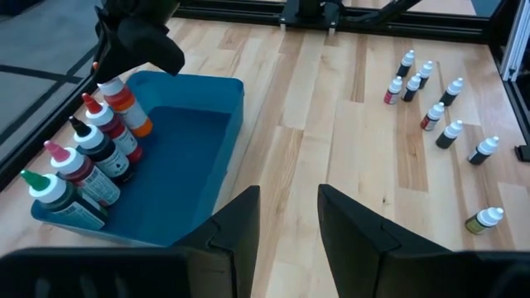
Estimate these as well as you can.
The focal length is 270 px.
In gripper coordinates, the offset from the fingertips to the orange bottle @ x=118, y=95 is 202mm left, 6mm up and 250mm forward.
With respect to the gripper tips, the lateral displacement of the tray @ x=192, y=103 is 138mm left.
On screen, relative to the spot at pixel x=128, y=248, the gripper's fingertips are higher.
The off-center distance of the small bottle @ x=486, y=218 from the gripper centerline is 231mm right.
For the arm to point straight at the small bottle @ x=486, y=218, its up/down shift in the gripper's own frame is 114mm down.
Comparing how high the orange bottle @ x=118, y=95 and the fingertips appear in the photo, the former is higher.
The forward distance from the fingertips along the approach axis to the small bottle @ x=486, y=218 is 154mm.
